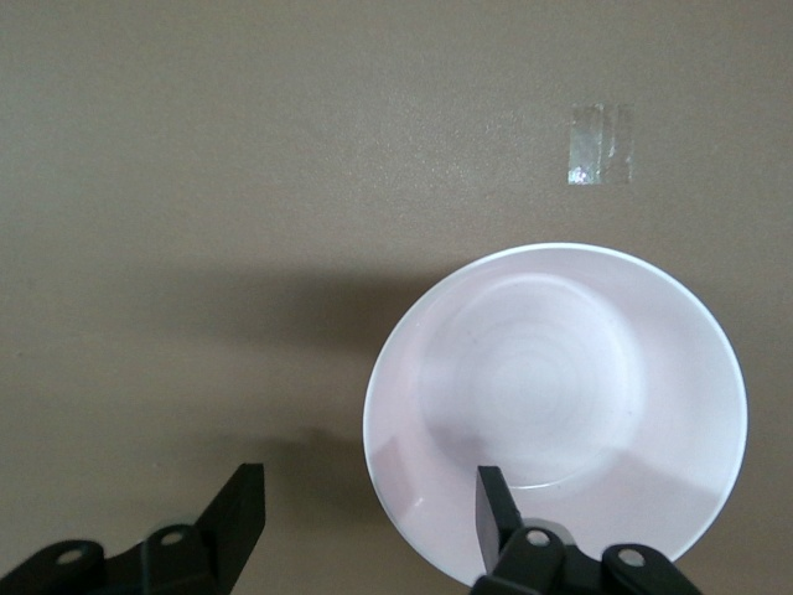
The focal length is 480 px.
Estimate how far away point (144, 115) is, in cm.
18.6
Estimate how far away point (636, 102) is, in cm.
17.8
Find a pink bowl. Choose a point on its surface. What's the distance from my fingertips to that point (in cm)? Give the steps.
Where the fingertips would meet: pixel (370, 484), depth ≈ 16.4 cm
Pink bowl: pixel (556, 409), depth ≈ 19.4 cm
Ahead = object depth - fingertip depth = 19.4 - 16.4 = 3.0 cm
Right of the fingertips ≈ 7.4 cm
Down from the fingertips ≈ -1.9 cm
Distance = √(ahead² + right² + down²) = √(3.0² + 7.4² + (-1.9)²) = 8.2 cm
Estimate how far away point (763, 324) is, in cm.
18.8
